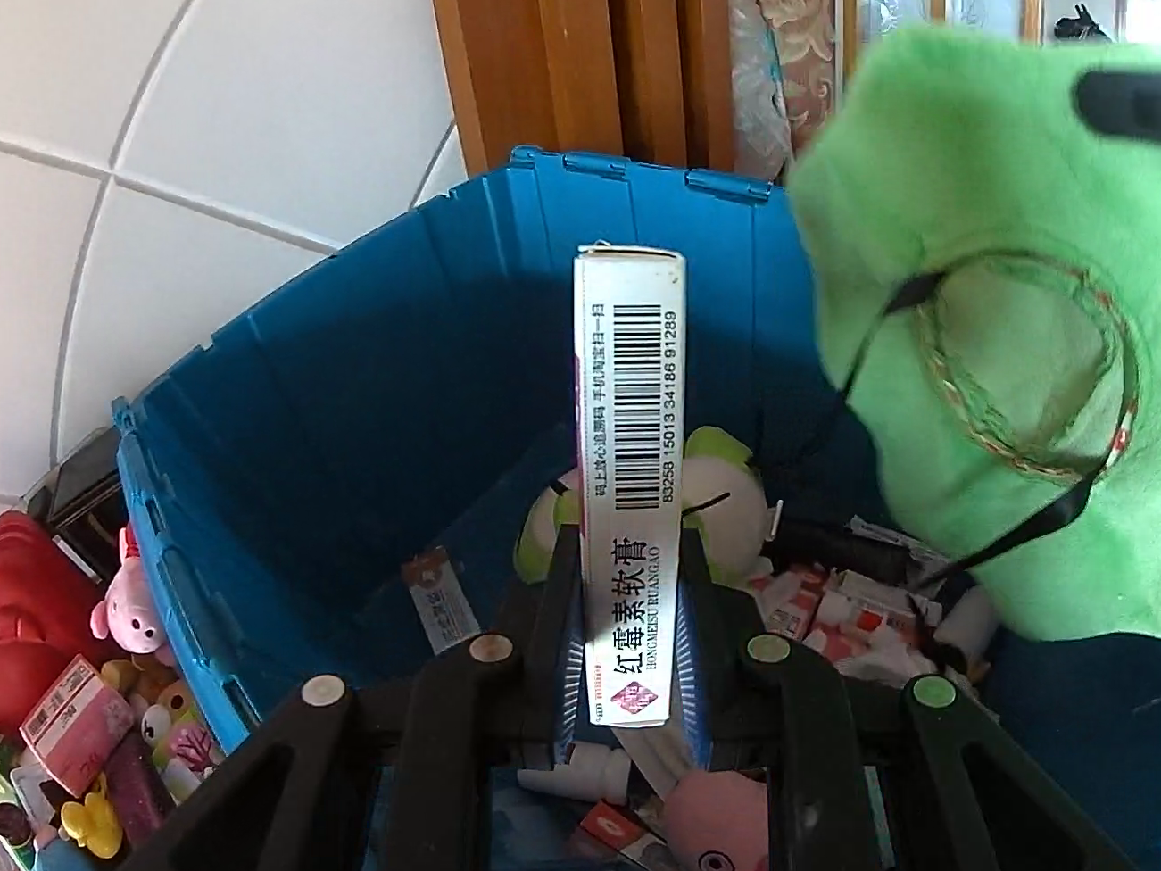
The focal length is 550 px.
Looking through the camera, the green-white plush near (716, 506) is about 0.322 meters away.
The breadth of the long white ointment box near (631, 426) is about 0.018 meters.
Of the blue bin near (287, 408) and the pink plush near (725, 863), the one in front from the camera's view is the pink plush.
